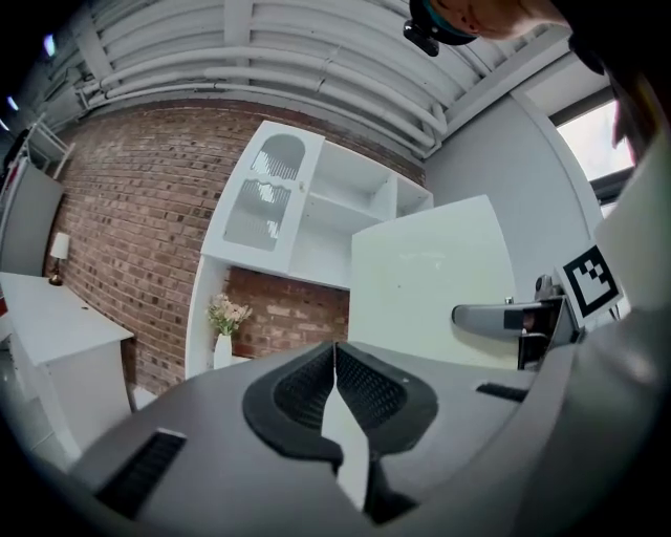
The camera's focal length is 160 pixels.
[INFO] straight-line distance the surface at (349, 200) to the surface at (334, 272): 45 centimetres
[INFO] more distant: the surface at (410, 147) or the surface at (209, 168): the surface at (410, 147)
[INFO] distance from camera to the surface at (305, 327): 82 centimetres
[INFO] nearer to lens (the surface at (349, 200) / the surface at (236, 314)): the surface at (236, 314)
[INFO] the surface at (334, 272) camera range: 83 centimetres
